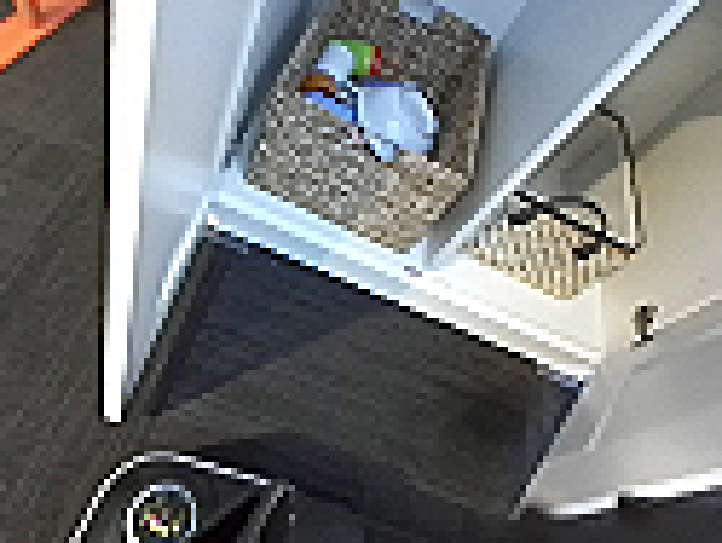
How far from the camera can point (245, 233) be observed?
2.939 ft

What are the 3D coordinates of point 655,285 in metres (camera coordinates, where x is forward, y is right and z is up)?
(0.942, 0.531, -0.026)

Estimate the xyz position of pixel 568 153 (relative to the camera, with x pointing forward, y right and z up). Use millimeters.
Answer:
(1182, 468, 267)

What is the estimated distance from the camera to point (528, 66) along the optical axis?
2.774 feet

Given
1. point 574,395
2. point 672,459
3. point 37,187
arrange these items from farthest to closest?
point 574,395, point 37,187, point 672,459

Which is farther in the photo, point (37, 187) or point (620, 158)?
point (620, 158)

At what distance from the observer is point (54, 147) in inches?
32.17

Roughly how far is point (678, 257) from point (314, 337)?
653 mm

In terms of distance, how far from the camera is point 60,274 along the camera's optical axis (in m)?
0.72

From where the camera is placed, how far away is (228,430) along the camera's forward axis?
73.0 centimetres

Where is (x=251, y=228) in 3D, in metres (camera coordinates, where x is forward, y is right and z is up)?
(0.887, -0.188, 0.074)

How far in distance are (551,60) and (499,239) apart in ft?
0.99

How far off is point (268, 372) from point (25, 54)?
0.69 metres

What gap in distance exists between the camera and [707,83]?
1033 mm

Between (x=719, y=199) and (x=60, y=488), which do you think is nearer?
(x=60, y=488)

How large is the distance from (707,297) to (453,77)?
0.64 m

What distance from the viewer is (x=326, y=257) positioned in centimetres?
91.2

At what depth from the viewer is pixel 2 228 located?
0.72 m

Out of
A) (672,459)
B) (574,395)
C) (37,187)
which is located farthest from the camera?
(574,395)

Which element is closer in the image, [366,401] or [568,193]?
[366,401]

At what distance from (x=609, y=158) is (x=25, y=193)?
106.8 cm

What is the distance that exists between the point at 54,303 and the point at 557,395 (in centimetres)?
88.0

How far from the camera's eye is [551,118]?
2.244 feet
